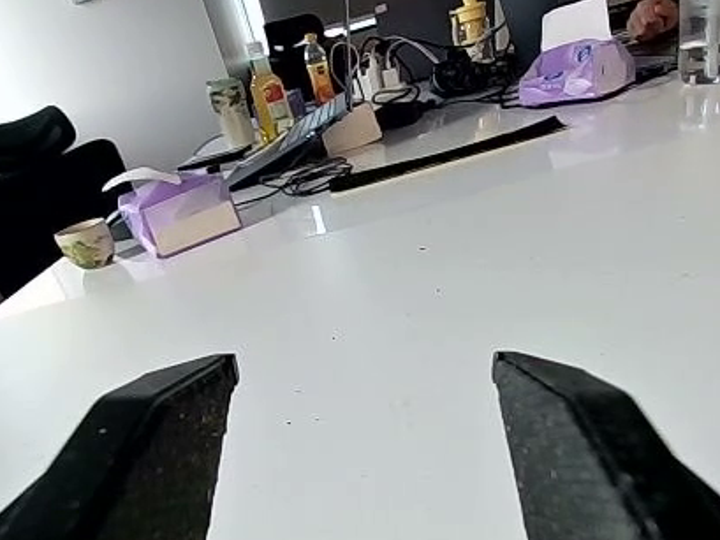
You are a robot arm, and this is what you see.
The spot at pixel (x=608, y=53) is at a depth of 71.5 centimetres.
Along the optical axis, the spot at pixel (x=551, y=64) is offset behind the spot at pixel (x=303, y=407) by 51.4 centimetres.
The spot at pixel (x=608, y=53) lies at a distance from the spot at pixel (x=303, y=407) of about 66.6 centimetres.
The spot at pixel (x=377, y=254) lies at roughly 41.0 centimetres from the camera.
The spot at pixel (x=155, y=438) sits 6.5 centimetres from the camera.
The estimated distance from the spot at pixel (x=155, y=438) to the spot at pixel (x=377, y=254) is 34.9 centimetres.
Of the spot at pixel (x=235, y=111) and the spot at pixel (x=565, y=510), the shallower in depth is the spot at pixel (x=565, y=510).
